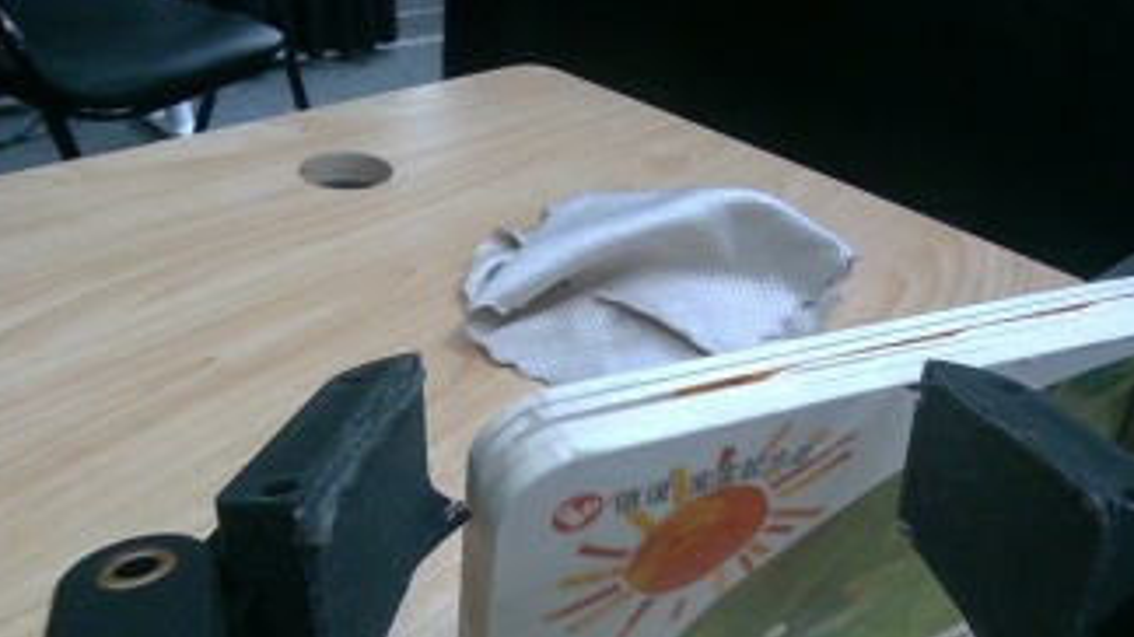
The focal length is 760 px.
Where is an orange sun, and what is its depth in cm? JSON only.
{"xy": [719, 523], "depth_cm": 9.9}
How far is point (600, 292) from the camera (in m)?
0.329
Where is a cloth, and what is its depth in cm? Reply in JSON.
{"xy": [652, 278], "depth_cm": 33.1}
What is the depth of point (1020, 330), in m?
0.128
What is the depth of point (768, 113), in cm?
98.9
